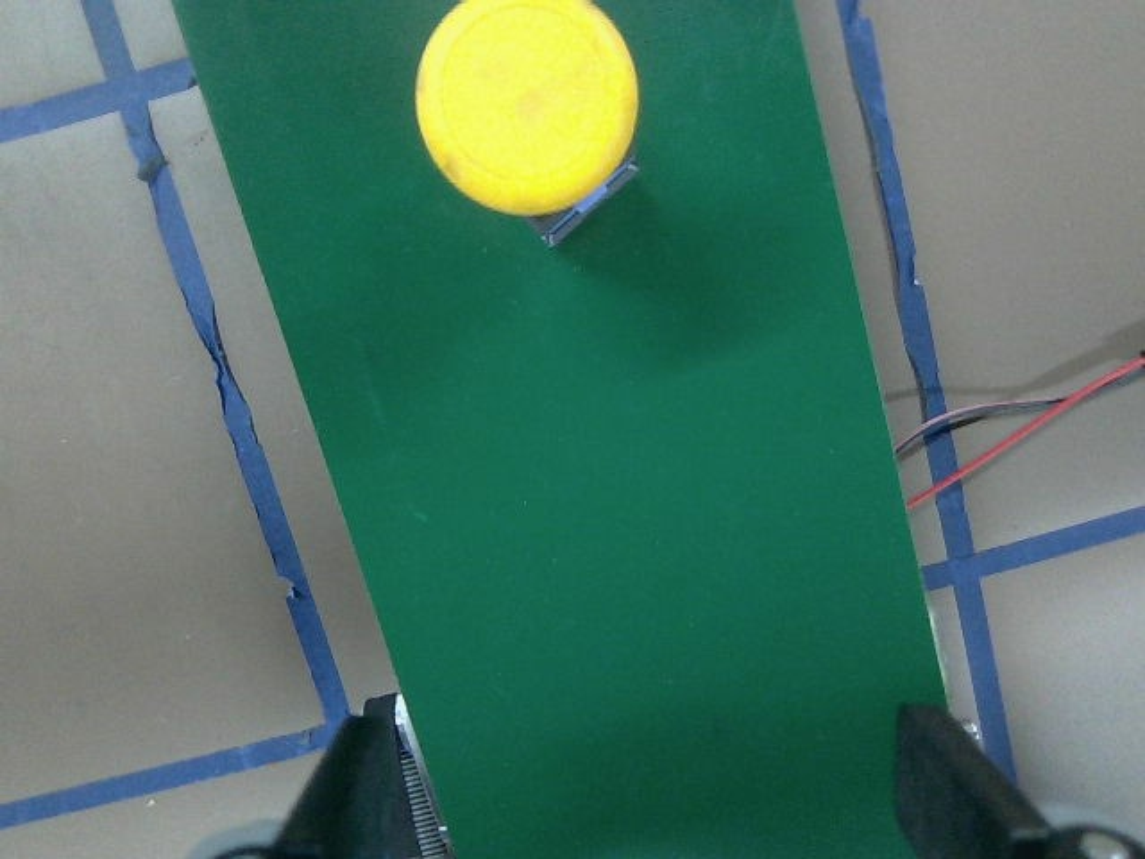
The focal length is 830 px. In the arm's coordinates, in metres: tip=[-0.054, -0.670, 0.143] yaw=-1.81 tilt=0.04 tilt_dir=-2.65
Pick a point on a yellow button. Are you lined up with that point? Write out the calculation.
Yellow button: pixel (526, 81)
Going straight down, the gripper lands at: (614, 613)
Error right in the image: about -0.019 m
Error up in the image: about 0.120 m
Image right, in the arm's axes = (cos(yaw), sin(yaw)) = (cos(-1.81), sin(-1.81)) = (-0.237, -0.972)
Image up, in the arm's axes = (-sin(yaw), cos(yaw)) = (0.972, -0.237)
Move = error right * image right + error up * image up = -0.019 * (-0.237, -0.972) + 0.120 * (0.972, -0.237) = (0.121, -0.010) m
Goal = tip + move = (-0.054, -0.670) + (0.121, -0.010) = (0.067, -0.680) m
Length of the move = sqrt(0.121^2 + (-0.010)^2) = 0.121 m
Lined up (within 0.02 m)? 0.121 >= 0.02, so no
